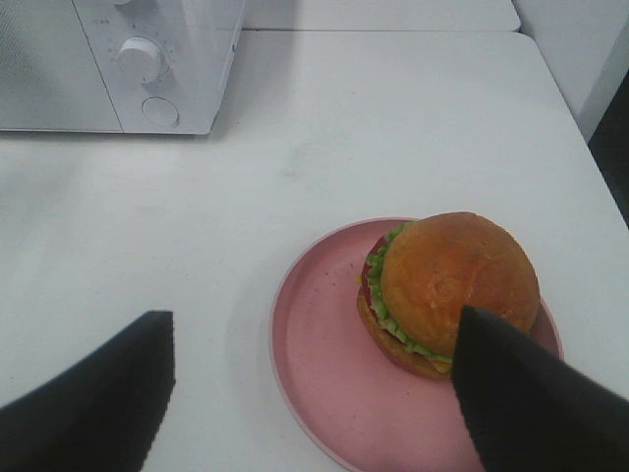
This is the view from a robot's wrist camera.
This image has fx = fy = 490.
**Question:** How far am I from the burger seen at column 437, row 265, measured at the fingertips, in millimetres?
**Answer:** 201 millimetres

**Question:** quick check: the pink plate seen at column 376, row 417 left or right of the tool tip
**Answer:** right

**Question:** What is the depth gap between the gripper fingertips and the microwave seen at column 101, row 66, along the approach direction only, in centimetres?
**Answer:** 38.3 centimetres

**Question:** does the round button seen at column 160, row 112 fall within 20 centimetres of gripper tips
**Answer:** no

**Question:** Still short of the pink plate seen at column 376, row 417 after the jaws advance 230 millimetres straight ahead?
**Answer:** no

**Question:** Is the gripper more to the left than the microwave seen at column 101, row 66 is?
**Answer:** no

